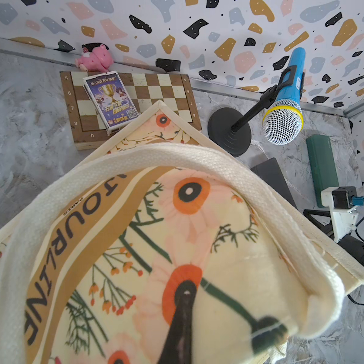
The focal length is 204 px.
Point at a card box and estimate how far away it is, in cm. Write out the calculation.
Pixel: (111, 100)
Edge pixels: (95, 106), (125, 90)
Apparent span = √((125 - 95)² + (106 - 90)²) = 34 px
True span ≈ 5.7 cm
Depth = focal length × true span / apparent span = 204 × 5.7 / 34 = 34.2 cm
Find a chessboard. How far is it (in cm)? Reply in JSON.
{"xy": [132, 92], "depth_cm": 37.8}
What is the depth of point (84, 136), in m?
0.338
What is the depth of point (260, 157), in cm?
51.7
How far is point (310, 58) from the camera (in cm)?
48.1
